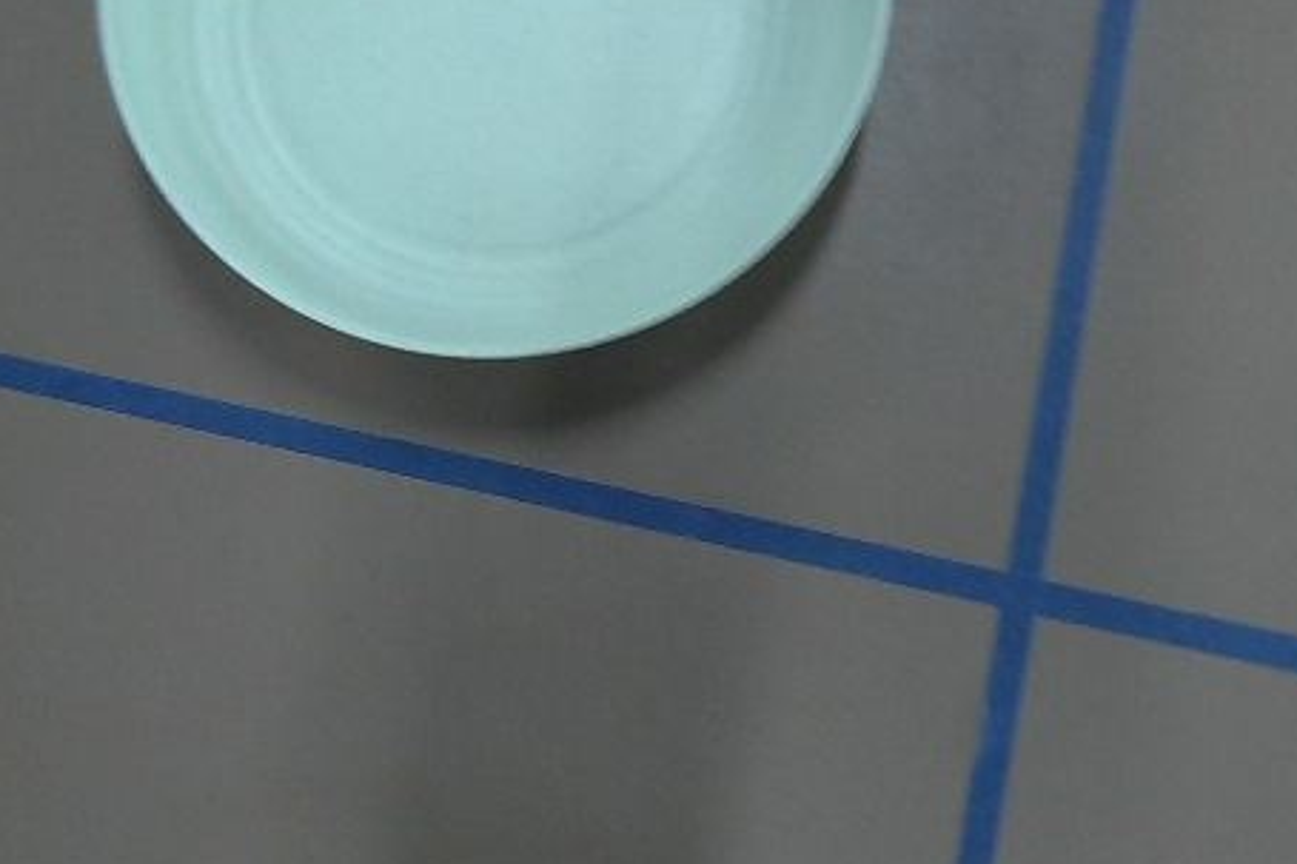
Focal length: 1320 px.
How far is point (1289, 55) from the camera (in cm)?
39.2
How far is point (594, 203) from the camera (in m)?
0.388
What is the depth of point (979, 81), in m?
0.394
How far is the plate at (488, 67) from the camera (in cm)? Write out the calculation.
Real span ≈ 21.6 cm
Edge pixels: (106, 69), (876, 69)
Span in pixels = 876 − 106 = 770 px
Distance from the camera = focal length × real span ÷ span in pixels = 1320 × 21.6 ÷ 770 = 37.0 cm
